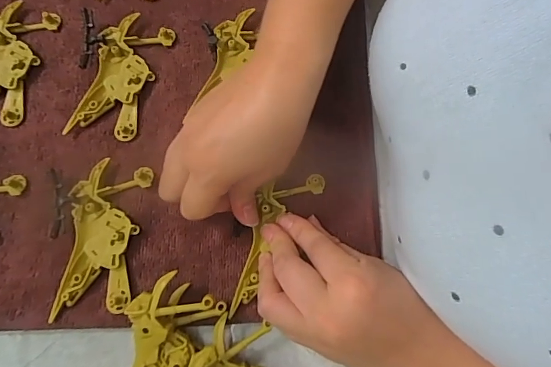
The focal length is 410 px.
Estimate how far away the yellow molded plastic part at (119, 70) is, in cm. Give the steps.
Opposite edges: (135, 12), (88, 126)
Real span ≈ 9.6 cm
Span in pixels = sqrt((135 - 88)^2 + (126 - 12)^2) = 123 px
Depth = focal length * real span / span in pixels = 410 * 9.6 / 123 = 32.0 cm
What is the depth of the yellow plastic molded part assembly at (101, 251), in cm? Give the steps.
Opposite edges: (101, 160), (73, 305)
Real span ≈ 10.4 cm
Span in pixels = sqrt((101 - 73)^2 + (305 - 160)^2) = 148 px
Depth = focal length * real span / span in pixels = 410 * 10.4 / 148 = 28.8 cm
